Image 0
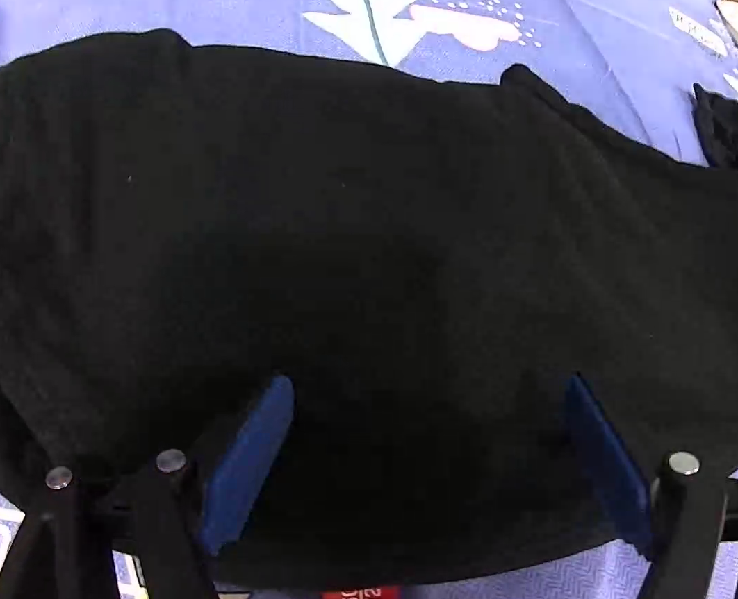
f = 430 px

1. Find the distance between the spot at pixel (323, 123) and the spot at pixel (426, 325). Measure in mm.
81 mm
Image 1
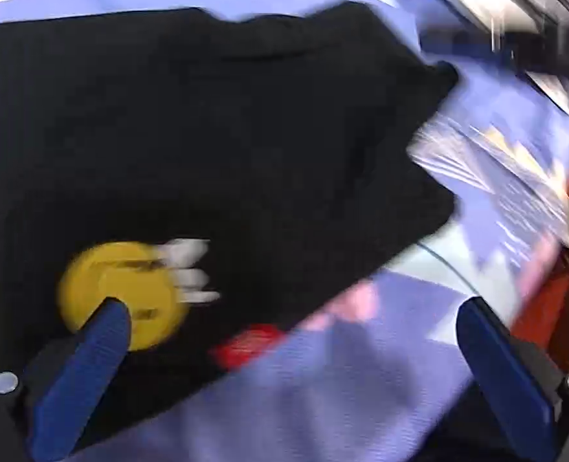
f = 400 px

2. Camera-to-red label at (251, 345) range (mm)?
163 mm
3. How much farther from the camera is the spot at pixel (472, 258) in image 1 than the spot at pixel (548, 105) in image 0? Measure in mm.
68 mm
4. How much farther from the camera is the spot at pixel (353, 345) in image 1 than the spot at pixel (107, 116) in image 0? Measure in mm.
56 mm
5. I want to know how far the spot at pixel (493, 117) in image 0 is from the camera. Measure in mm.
165 mm
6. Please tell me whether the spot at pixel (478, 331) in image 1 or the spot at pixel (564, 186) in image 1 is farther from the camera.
the spot at pixel (564, 186) in image 1
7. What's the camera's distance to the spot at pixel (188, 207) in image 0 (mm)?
127 mm
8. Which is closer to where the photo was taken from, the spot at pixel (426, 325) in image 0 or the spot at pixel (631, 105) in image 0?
the spot at pixel (426, 325) in image 0
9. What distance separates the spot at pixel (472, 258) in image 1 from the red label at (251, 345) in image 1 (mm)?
163 mm
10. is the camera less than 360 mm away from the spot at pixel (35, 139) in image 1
yep
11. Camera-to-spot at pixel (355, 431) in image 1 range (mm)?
158 mm
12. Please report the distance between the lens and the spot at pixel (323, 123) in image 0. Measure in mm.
146 mm
